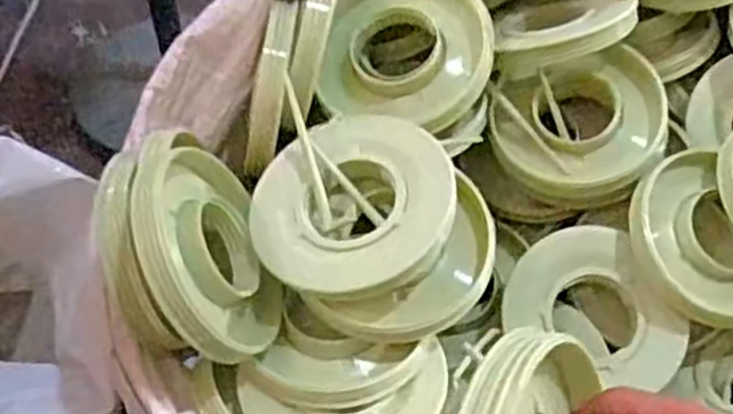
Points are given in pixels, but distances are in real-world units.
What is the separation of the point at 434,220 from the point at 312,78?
0.445 feet

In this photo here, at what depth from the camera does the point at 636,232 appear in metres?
0.588

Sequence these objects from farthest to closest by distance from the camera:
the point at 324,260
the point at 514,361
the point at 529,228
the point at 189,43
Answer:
the point at 529,228
the point at 189,43
the point at 324,260
the point at 514,361

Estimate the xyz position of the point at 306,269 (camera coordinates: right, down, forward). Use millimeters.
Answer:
(-36, 38, 507)

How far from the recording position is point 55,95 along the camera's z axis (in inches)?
52.51

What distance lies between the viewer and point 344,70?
603 millimetres

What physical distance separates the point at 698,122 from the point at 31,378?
1.858ft

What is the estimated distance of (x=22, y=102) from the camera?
4.294 ft

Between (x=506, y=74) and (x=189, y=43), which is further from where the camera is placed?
(x=506, y=74)

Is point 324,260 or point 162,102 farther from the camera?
point 162,102

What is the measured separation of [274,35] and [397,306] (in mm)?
203

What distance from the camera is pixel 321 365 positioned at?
0.531m

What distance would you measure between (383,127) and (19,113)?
0.931 m

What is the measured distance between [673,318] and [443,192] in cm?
20.3

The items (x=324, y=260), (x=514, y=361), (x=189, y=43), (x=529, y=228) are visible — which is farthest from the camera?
(x=529, y=228)

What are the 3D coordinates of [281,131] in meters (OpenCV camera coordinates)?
(-0.059, -0.052, 0.592)

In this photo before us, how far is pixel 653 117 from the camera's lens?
0.631 m

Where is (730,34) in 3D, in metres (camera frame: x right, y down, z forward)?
(0.291, -0.138, 0.663)

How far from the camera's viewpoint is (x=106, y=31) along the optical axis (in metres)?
1.402

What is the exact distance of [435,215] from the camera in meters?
0.508

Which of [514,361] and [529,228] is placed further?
[529,228]

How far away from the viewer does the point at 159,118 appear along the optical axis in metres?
0.589

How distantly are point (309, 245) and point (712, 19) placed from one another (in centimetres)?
42.0
